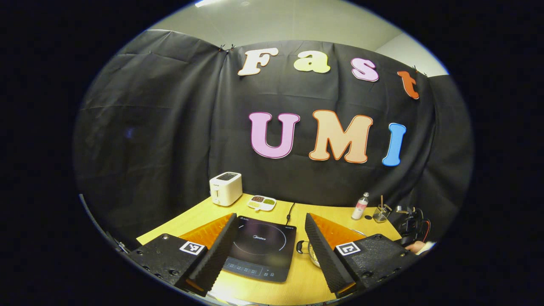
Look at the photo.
[request] How far is the cooktop @ column 261, row 250 from where the picture was taken, in centimeters? Just the number.
[reply] 34.5
[request] What's the range from the camera to the point at column 225, row 210, in centimeters? Just the number.
[reply] 61.9
[request] Tell me the distance from the viewpoint to the point at column 331, row 138. I need it in centimeters. Just the number.
[reply] 66.5
[request] Report the depth value at the point at column 281, row 114. I need it in centimeters. Just the number.
[reply] 72.4
[request] What is the direct line distance between the point at column 224, row 101 and the cooktop @ column 261, row 250, in centimeters? Just the number.
[reply] 96.2
